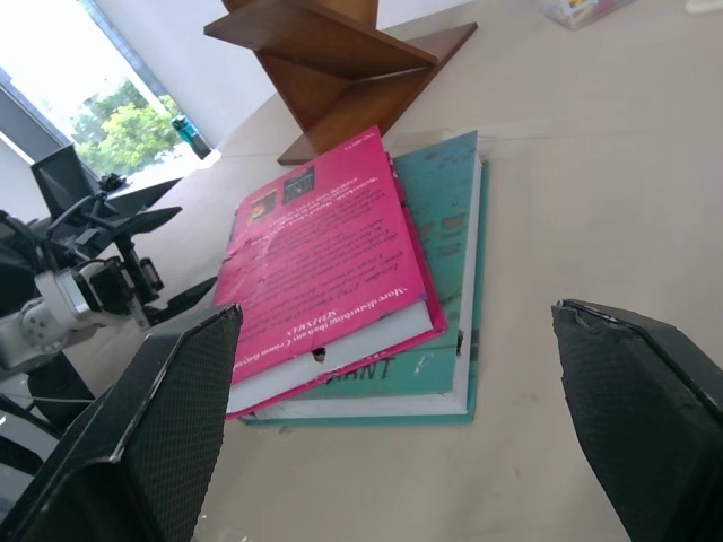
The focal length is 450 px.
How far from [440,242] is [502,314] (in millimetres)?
62

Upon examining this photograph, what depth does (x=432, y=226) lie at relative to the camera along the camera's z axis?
306mm

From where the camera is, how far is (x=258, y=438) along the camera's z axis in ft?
0.969

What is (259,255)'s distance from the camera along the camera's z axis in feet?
1.121

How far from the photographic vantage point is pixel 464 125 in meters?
0.424

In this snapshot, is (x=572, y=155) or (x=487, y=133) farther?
(x=487, y=133)

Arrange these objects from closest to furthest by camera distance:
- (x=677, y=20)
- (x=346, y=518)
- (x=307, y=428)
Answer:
(x=346, y=518) → (x=307, y=428) → (x=677, y=20)

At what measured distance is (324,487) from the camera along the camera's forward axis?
0.805 ft

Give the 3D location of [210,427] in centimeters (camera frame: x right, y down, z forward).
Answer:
(-2.6, 2.8, 8.0)

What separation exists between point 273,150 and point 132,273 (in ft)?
1.054

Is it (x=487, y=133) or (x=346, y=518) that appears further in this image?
(x=487, y=133)

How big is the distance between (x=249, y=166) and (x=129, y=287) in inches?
12.82

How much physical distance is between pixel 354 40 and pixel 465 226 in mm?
304

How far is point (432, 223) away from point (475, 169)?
5.8 centimetres

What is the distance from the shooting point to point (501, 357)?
242 millimetres

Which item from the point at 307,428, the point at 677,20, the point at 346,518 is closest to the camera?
the point at 346,518

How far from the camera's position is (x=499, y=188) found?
336 millimetres

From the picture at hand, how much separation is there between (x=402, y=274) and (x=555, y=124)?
8.12 inches

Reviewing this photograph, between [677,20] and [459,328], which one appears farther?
[677,20]

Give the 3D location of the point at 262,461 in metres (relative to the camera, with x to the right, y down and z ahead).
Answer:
(-0.059, 0.120, 0.281)

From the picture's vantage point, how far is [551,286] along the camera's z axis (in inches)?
10.01

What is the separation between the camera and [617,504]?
0.244 ft

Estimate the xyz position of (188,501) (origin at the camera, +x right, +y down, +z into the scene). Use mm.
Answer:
(-26, 36, 69)
